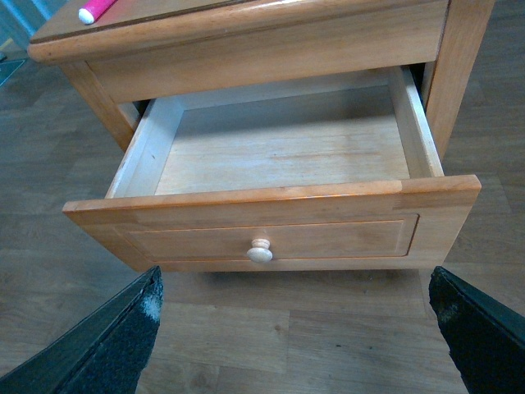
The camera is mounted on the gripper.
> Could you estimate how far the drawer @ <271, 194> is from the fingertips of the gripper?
0.176 metres
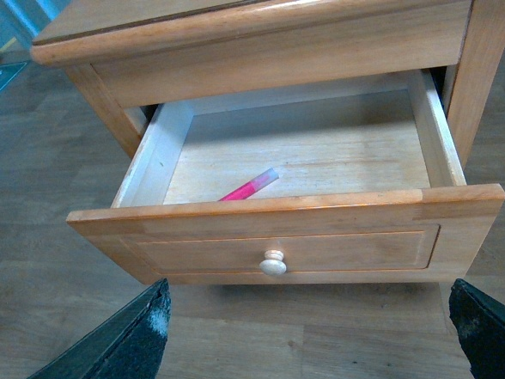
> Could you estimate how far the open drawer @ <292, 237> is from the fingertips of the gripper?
0.203 metres
